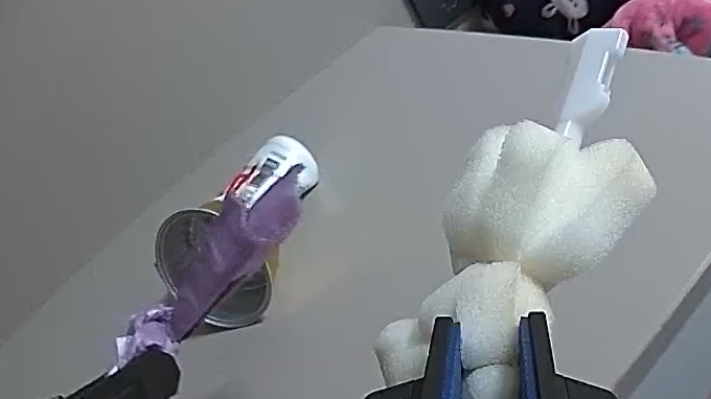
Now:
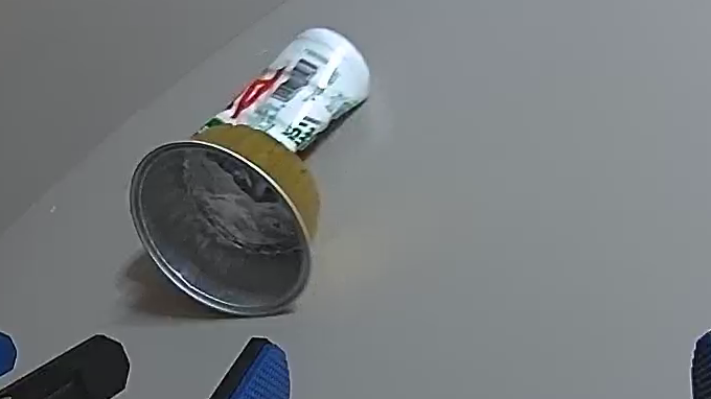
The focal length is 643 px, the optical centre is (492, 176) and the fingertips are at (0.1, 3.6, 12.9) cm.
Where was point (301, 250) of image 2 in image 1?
[267, 285]
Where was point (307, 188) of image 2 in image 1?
[268, 238]
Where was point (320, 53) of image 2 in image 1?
[281, 153]
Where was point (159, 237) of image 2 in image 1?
[176, 281]
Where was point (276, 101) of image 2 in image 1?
[252, 188]
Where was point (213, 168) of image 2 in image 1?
[210, 231]
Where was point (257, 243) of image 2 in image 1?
[240, 281]
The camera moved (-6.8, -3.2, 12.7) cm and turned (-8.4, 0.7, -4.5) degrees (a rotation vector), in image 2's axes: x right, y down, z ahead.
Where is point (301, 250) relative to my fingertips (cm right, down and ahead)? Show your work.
In image 1: (267, 285)
Lens distortion: small
Corrected for the turn = (267, 285) rotated by (8.4, -0.7, 4.5) degrees = (257, 172)
Disparity in y = 172 - 250 = -78 px
Pixels from centre = 172 - 176 = -4 px
Depth = (focal length · move down - pixels from centre · move ahead) / disparity = (643 · (-3.2) - (-4) · 12.7) / (-78) = (-2057.6 - (-50.8)) / (-78) = -2006.8 / (-78) = 25.7 cm
Right of the camera ≈ -7.9 cm
Down from the camera ≈ 3.1 cm
Offset = (right, down, depth) - fingertips = (-7.9, 3.1, 25.7) - (0.1, 3.6, 12.9) = (-8.0, -0.5, 12.8) cm
Between the fingers? no
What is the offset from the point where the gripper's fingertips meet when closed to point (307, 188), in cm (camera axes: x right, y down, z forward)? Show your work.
In image 1: (268, 238)
Lens distortion: small
Corrected for the turn = (268, 238) rotated by (8.4, -0.7, 4.5) degrees = (259, 126)
Disparity in y = 126 - 188 = -62 px
Pixels from centre = 126 - 176 = -50 px
Depth = (focal length · move down - pixels from centre · move ahead) / disparity = (643 · (-3.2) - (-50) · 12.7) / (-62) = (-2057.6 - (-635)) / (-62) = -1422.6 / (-62) = 22.9 cm
Right of the camera ≈ -6.8 cm
Down from the camera ≈ 0.4 cm
Offset = (right, down, depth) - fingertips = (-6.8, 0.4, 22.9) - (0.1, 3.6, 12.9) = (-6.9, -3.2, 10.0) cm
Between the fingers? no
